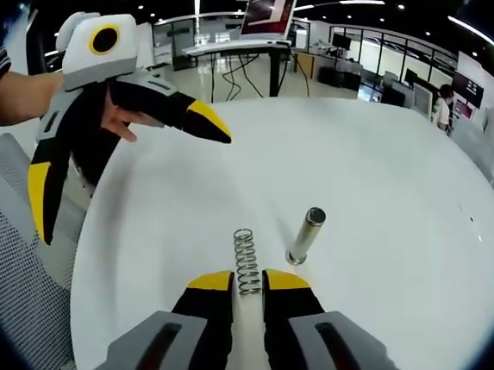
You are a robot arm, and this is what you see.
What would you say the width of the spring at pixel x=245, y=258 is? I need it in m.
Around 0.016 m across.
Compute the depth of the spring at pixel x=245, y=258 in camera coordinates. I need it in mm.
132 mm from the camera.
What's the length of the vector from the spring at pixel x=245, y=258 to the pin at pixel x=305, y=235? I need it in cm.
Best guess: 5.2 cm.
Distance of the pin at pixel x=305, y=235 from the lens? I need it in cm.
I'd estimate 10.4 cm.
